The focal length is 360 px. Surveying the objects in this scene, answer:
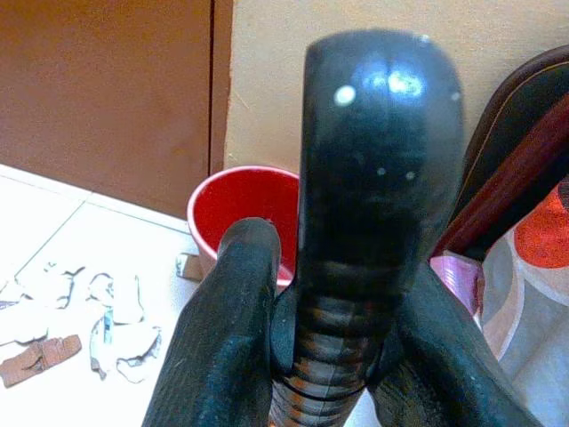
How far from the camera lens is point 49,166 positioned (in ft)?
3.15

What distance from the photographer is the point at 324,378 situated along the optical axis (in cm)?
6.8

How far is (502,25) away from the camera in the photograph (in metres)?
0.48

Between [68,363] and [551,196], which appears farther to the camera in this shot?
[68,363]

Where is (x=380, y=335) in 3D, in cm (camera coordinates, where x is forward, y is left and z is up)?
(6.4, -1.7, -2.3)

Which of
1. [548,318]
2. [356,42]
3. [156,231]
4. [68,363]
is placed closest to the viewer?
[356,42]

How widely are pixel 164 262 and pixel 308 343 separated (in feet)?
2.92

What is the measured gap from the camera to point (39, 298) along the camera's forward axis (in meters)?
0.78

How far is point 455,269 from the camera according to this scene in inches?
23.42

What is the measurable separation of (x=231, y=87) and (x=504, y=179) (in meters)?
0.48

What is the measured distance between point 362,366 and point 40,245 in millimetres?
1003

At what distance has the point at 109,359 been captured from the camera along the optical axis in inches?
28.16

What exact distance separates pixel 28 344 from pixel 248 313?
2.824 feet

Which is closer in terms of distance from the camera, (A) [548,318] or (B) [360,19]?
(A) [548,318]

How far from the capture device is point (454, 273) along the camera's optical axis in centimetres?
59.1

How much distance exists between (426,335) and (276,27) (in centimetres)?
59.4

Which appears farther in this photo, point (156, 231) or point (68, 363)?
point (156, 231)

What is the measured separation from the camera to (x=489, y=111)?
54.0cm

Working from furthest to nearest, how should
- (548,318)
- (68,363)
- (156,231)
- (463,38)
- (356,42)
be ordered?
(156,231) > (68,363) > (463,38) > (548,318) > (356,42)

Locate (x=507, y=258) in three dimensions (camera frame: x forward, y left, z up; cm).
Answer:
(50.5, -31.3, -7.1)

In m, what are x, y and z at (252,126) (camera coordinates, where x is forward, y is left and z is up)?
(0.717, 0.063, 0.160)

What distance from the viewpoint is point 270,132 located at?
714mm

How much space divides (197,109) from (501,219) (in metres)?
0.57
